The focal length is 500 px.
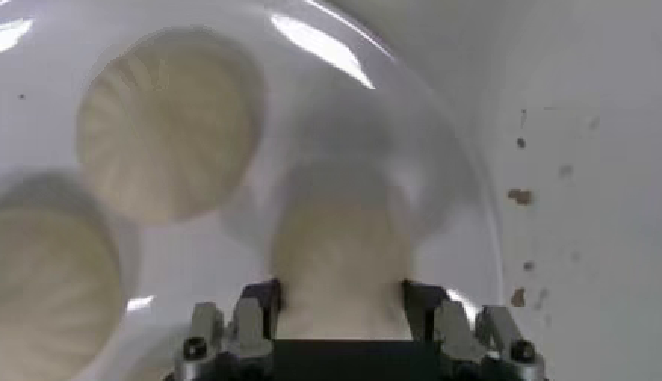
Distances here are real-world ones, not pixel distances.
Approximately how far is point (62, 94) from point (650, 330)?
0.368 meters

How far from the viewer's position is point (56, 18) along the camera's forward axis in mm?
230

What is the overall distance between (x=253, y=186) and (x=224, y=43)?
7.6 centimetres

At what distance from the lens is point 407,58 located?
11.16 inches

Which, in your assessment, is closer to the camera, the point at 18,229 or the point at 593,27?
the point at 18,229

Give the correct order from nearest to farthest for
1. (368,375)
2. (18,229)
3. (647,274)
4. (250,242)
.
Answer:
(368,375) < (18,229) < (250,242) < (647,274)

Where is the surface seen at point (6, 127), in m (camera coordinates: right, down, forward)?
(-0.161, -0.031, 0.238)

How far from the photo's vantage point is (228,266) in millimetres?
275

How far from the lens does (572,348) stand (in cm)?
30.6

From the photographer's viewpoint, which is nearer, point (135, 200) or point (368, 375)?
point (368, 375)

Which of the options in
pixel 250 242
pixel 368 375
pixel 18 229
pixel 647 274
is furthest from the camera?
pixel 647 274

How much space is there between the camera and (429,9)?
0.286 meters

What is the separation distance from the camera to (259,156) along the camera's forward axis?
26.2cm

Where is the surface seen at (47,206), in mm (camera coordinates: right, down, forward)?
(-144, 8, 246)

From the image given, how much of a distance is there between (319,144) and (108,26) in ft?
0.398

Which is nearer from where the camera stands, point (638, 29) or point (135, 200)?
point (135, 200)

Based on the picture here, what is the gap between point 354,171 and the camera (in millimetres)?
276

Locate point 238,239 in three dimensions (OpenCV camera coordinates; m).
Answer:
(-0.051, 0.027, 0.272)

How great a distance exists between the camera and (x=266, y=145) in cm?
26.2

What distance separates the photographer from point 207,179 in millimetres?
241

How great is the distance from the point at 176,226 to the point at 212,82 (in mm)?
77

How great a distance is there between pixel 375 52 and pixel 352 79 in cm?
1.9

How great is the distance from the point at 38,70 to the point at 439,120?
0.209m
